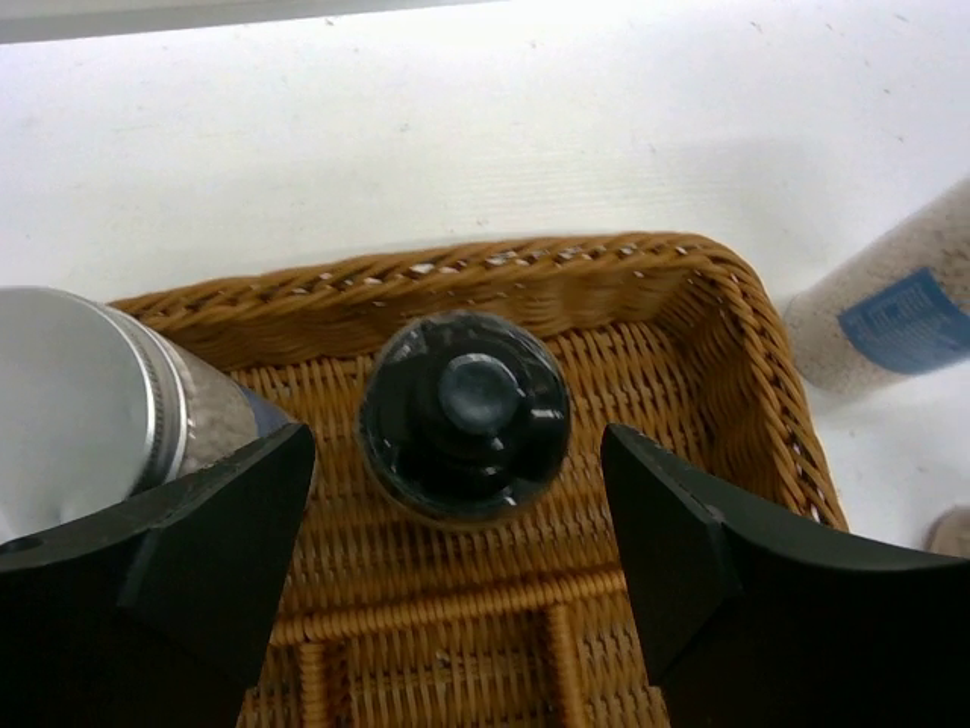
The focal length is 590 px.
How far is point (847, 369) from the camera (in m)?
0.261
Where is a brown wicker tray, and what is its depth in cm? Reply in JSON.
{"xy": [422, 602], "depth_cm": 19.6}
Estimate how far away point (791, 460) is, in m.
0.212
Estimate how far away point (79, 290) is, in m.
0.285
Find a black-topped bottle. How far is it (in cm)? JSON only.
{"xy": [463, 425], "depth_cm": 13.7}
